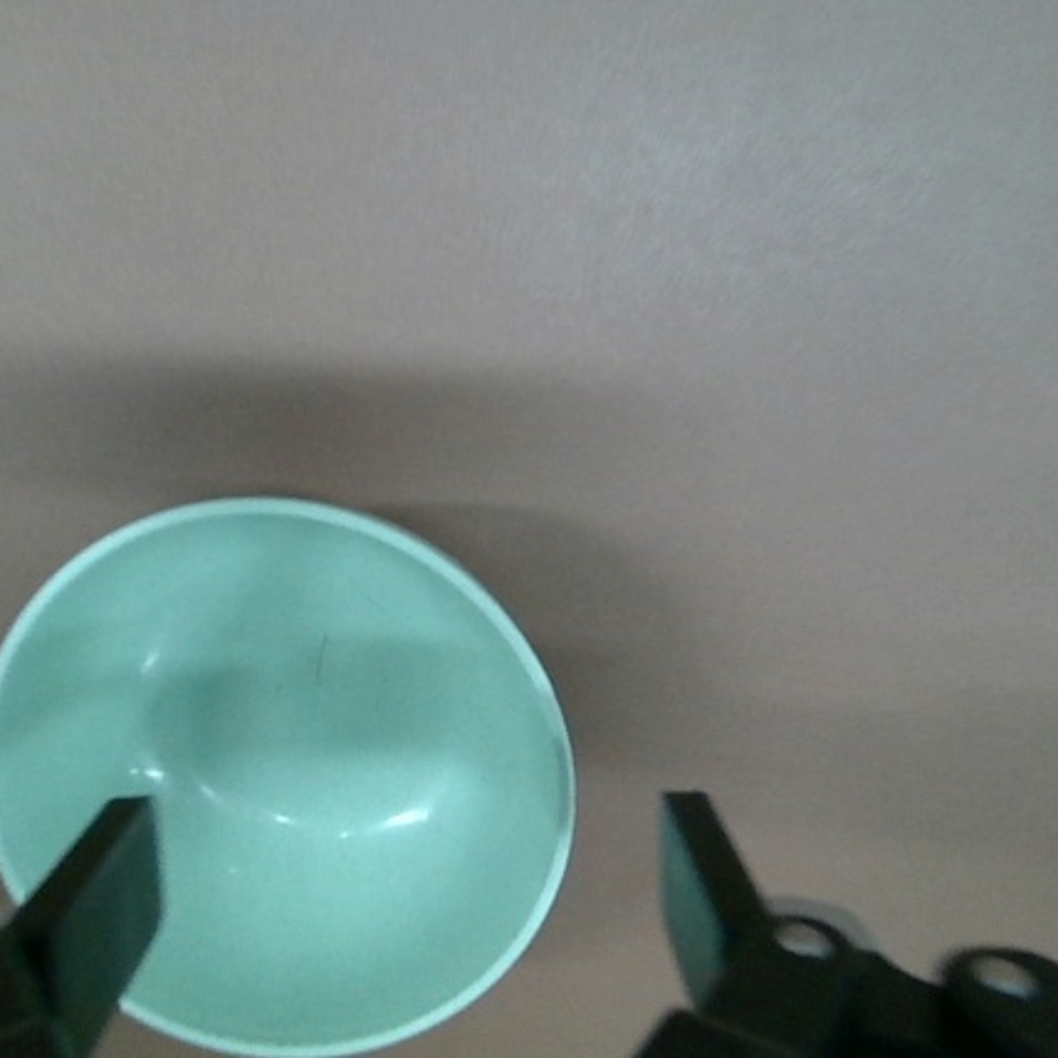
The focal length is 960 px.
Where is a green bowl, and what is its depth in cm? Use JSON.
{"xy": [334, 718], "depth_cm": 25.4}
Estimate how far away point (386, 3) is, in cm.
22.3
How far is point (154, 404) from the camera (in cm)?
24.6
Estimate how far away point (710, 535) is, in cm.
24.4
